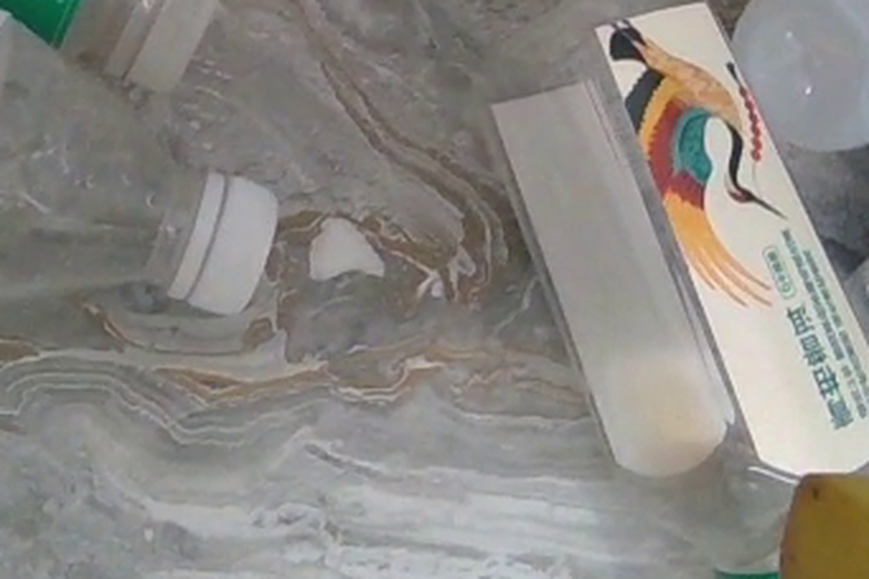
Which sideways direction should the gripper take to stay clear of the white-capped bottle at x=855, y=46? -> Left.
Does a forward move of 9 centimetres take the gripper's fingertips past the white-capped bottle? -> Nope.
